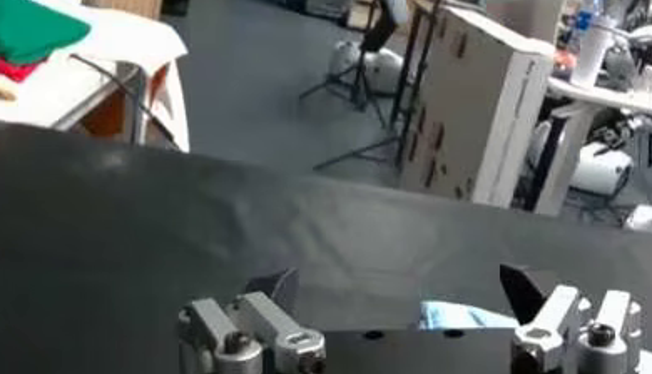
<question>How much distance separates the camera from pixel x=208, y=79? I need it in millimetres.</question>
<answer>Roughly 3469 millimetres.</answer>
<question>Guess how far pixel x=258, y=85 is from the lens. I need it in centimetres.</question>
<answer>Roughly 352.8 centimetres.</answer>
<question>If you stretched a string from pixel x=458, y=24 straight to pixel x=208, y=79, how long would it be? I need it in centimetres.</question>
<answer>Roughly 216.9 centimetres.</answer>
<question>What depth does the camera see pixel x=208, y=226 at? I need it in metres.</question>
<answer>Roughly 0.486 metres.</answer>
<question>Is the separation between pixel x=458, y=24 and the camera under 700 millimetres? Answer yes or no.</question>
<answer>No.</answer>
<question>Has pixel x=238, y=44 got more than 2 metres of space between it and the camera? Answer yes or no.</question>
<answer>Yes.</answer>
